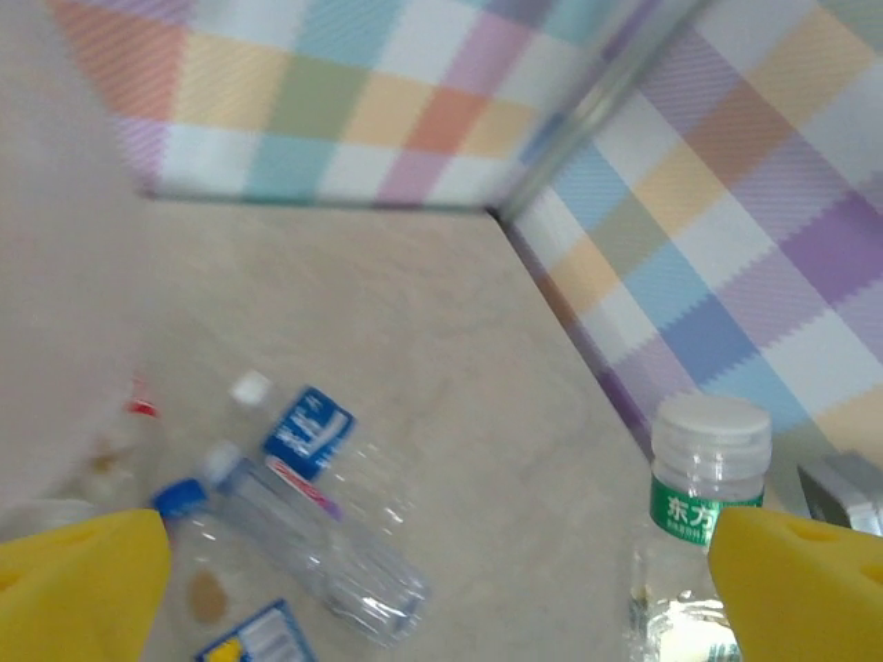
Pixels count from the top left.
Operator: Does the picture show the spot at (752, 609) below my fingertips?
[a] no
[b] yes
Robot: [b]
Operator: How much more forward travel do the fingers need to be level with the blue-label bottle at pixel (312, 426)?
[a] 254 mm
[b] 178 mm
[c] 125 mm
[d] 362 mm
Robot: [a]
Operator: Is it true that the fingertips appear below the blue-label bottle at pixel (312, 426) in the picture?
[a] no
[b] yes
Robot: [b]
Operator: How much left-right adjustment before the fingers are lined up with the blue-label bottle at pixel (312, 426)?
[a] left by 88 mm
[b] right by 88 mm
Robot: [a]
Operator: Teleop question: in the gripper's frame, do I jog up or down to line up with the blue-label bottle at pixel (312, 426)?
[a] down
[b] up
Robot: [a]
